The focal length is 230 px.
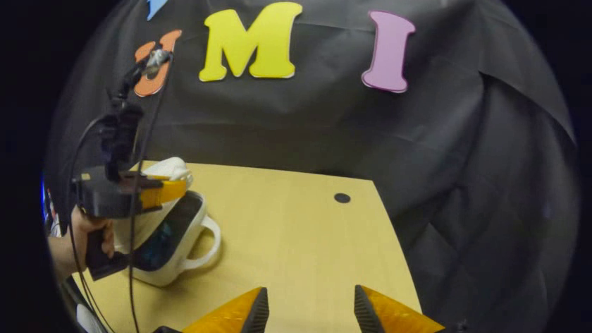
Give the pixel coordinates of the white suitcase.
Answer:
(169,238)

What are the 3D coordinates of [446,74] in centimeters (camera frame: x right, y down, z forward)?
(53.0, -42.3, 66.4)

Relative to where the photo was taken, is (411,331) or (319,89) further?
(319,89)

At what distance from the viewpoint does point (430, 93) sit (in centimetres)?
70.4

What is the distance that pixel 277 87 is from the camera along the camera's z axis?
2.465ft

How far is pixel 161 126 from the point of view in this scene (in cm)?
76.1

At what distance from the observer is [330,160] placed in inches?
33.33

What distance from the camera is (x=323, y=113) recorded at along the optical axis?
0.774 m

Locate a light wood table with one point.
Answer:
(288,234)

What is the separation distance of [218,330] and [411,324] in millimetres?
99

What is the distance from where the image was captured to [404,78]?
68.9cm

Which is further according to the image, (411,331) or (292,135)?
(292,135)

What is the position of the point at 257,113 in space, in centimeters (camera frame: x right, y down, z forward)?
(-13.3, -21.4, 79.4)

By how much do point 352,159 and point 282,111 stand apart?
0.315m

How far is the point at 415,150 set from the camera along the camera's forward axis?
0.796m

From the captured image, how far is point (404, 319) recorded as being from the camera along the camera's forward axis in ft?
0.274

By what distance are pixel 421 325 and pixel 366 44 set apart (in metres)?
0.815

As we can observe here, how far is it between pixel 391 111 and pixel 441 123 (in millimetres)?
213
